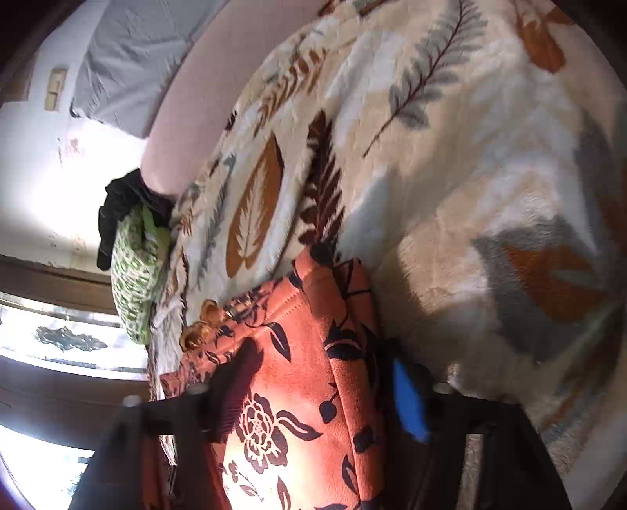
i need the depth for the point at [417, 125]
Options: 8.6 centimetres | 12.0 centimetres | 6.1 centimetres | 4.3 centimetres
12.0 centimetres
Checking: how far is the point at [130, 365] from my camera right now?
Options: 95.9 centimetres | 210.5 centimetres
95.9 centimetres
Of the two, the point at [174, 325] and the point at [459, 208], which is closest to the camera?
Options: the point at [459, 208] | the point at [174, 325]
the point at [459, 208]
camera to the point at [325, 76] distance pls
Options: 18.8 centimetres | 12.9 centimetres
18.8 centimetres
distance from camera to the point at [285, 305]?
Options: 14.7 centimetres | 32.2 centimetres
14.7 centimetres
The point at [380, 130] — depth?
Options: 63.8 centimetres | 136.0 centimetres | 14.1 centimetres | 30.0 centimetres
14.1 centimetres
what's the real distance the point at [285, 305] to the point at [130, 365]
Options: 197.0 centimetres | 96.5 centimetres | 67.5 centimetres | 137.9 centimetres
137.9 centimetres
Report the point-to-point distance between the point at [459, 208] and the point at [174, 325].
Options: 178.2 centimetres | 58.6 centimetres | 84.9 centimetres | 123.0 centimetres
58.6 centimetres
